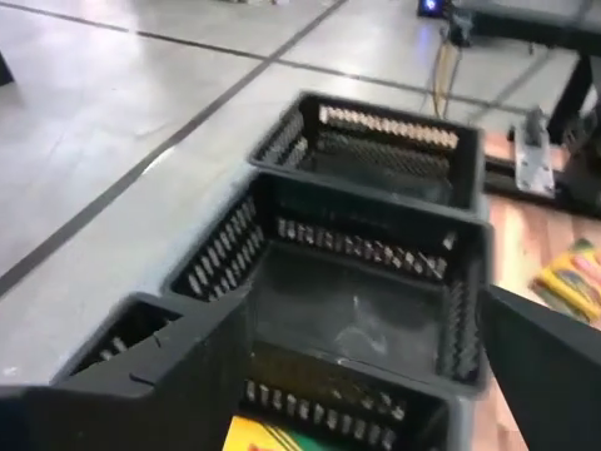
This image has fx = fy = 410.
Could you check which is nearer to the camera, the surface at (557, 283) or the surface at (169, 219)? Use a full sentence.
Of the surface at (557, 283) and the surface at (169, 219), the one in front from the camera's view is the surface at (557, 283).
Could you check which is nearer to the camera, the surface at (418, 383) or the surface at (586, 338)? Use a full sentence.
Of the surface at (418, 383) and the surface at (586, 338), the one in front from the camera's view is the surface at (586, 338).
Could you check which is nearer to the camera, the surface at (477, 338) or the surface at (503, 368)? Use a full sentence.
Of the surface at (477, 338) and the surface at (503, 368), the one in front from the camera's view is the surface at (503, 368).
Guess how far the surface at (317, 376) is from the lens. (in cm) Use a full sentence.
The depth of the surface at (317, 376) is 18.0 centimetres.
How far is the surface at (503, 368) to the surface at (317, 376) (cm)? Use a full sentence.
The distance separating the surface at (503, 368) and the surface at (317, 376) is roughly 10.4 centimetres.
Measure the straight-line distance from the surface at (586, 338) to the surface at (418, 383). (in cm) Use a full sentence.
distance from the surface at (586, 338) to the surface at (418, 383) is roughly 9.9 centimetres
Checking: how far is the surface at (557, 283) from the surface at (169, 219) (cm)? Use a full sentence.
The Euclidean distance from the surface at (557, 283) to the surface at (169, 219) measures 155.5 centimetres.
